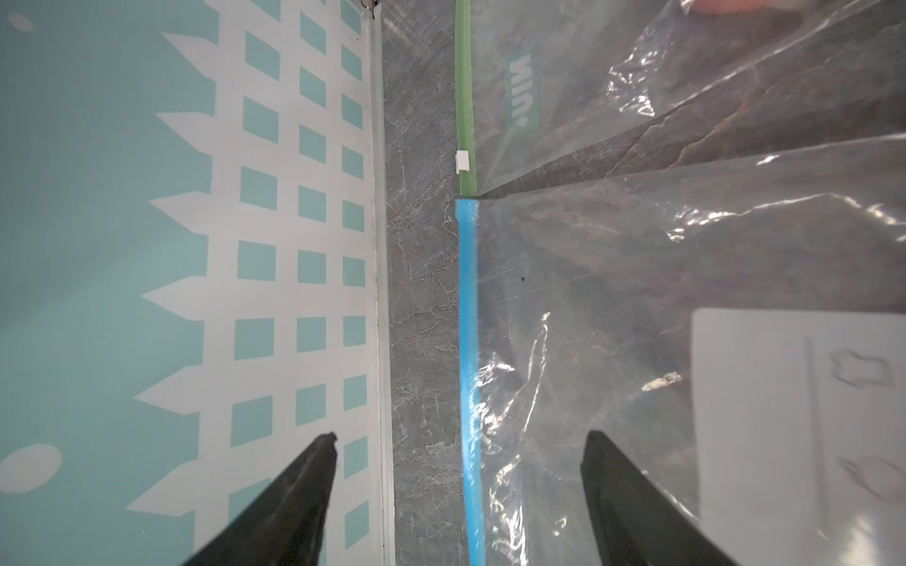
- Give the fingertip-relative position of the green zipper strip, gripper frame.
- right by 0.2 in; up by 4.8 in; forward by 9.6 in
